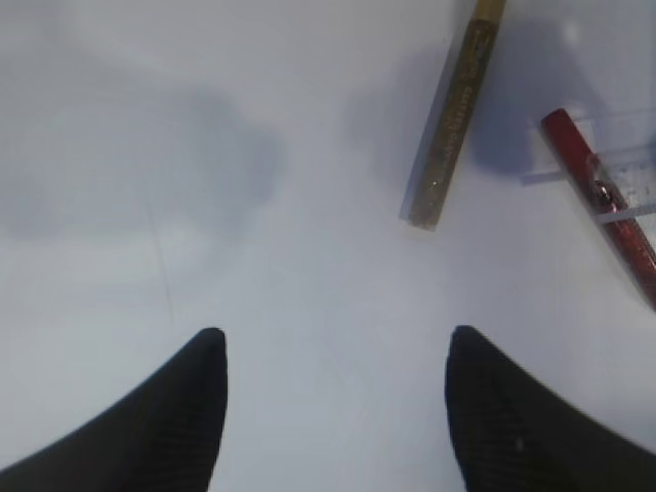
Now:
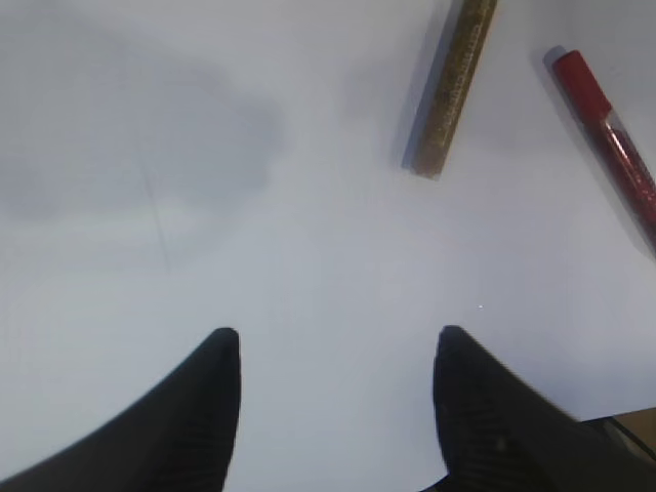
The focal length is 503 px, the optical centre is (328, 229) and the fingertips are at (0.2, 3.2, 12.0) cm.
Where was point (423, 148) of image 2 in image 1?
[420, 200]
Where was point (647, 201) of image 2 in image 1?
[637, 251]
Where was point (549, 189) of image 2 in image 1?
[544, 242]
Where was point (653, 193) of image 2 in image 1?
[642, 243]
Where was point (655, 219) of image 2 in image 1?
[645, 268]
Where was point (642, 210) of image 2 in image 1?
[632, 259]
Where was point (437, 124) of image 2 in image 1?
[431, 179]
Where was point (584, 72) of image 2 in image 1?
[571, 130]
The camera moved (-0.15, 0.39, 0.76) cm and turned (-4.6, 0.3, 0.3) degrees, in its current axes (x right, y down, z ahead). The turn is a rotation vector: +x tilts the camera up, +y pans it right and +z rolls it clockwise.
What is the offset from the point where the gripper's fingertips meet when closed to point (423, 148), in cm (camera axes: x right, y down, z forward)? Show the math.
Same point in image 1: (420, 200)
Lens distortion: small
With the camera's turn undone = (420, 200) rotated by (4.6, -0.3, -0.3) degrees = (418, 159)
Disparity in y = 159 - 148 = 11 px
Pixels from centre = 159 - 229 = -70 px
Depth = (focal length · move down - pixels from centre · move ahead) / disparity = (503 · 0.39 - (-70) · 0.76) / 11 = (196.17 - (-53.2)) / 11 = 249.37 / 11 = 22.7 cm
Right of the camera = (x - centre x) · depth / focal length = (423 - 328) · 22.7 / 503 = 4.3 cm
Down from the camera = (y - centre y) · depth / focal length = (148 - 229) · 22.7 / 503 = -3.7 cm
From the fingertips = (right, down, depth) - fingertips = (4.3, -3.7, 22.7) - (0.2, 3.2, 12.0) = (4.1, -6.9, 10.7) cm
Between the fingers? no
